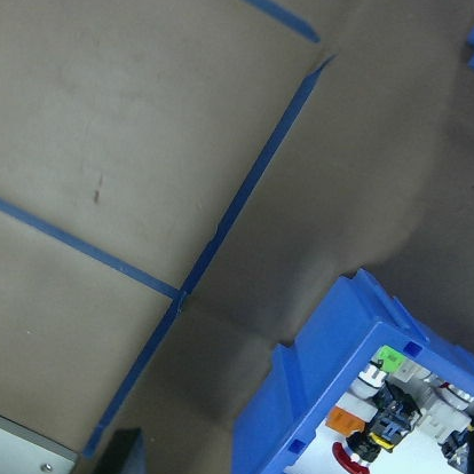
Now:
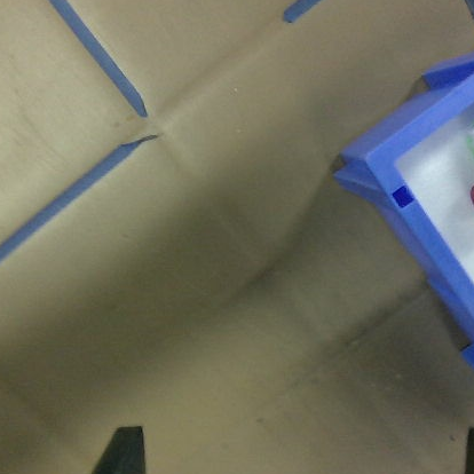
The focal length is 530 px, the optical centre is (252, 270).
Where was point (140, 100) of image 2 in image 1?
[311, 21]
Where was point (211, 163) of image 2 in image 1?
[395, 55]
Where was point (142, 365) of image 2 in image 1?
[384, 276]
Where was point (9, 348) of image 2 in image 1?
[261, 302]
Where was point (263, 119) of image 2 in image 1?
out of view
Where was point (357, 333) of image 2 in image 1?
out of view
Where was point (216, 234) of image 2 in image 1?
[420, 123]
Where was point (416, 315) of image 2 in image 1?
out of view
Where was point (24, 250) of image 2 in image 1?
[248, 207]
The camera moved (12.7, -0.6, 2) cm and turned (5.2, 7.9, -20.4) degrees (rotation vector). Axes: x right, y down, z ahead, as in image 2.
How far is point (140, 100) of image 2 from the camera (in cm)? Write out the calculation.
In image 1: (311, 21)
Lens distortion: small
Without the rotation = (311, 21) rotated by (-5.2, -7.9, 20.4) degrees = (309, 101)
Shift in x = 309 - 140 = 169 px
Pixels from centre = 309 - 252 = 57 px
Depth = (focal length * move right - pixels from centre * move ahead) / shift = (530 * 12.7 - 57 * 2) / 169 = (6731 - 114) / 169 = 6617 / 169 = 39.2 cm
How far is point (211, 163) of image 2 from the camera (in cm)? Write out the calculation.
In image 1: (395, 55)
Lens distortion: small
Without the rotation = (395, 55) rotated by (-5.2, -7.9, 20.4) degrees = (371, 161)
Shift in x = 371 - 211 = 160 px
Pixels from centre = 371 - 252 = 119 px
Depth = (focal length * move right - pixels from centre * move ahead) / shift = (530 * 12.7 - 119 * 2) / 160 = (6731 - 238) / 160 = 6493 / 160 = 40.6 cm
